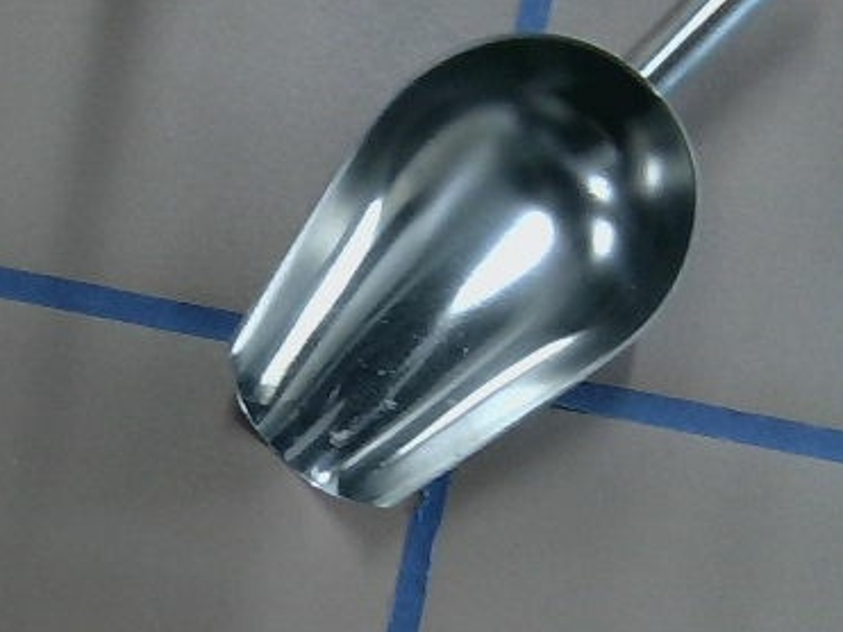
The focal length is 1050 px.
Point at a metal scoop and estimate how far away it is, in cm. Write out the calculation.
Position in the image: (496, 242)
Opposite edges: (422, 77), (679, 264)
Span in the image = √((679 - 422)² + (264 - 77)²) = 318 px
Real span ≈ 9.0 cm
Distance from the camera = focal length × real span / span in the image = 1050 × 9.0 / 318 = 29.7 cm
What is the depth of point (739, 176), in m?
0.33
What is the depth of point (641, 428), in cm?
33.4
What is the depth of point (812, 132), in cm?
33.3
